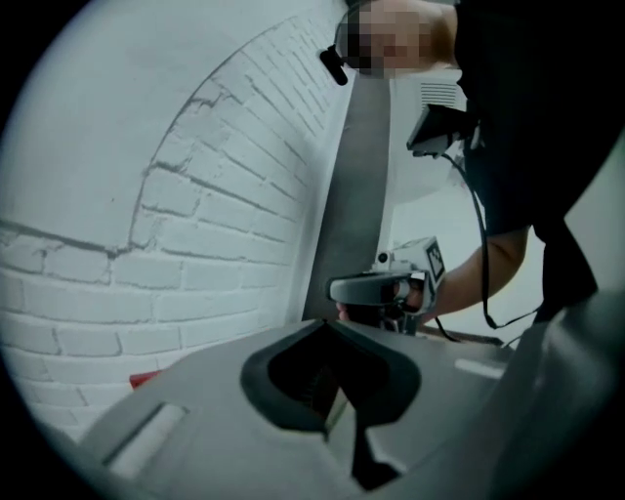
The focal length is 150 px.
From where the picture was taken, the white brick wall near (195, 195) is about 20.1 centimeters away.
The image puts the spot at (354, 298) at a depth of 13.8 centimeters.
From where the picture was taken, the spot at (202, 273) is about 23.7 centimeters away.
The actual distance between the spot at (257, 312) and the white brick wall near (195, 195) is close to 31.3 centimeters.
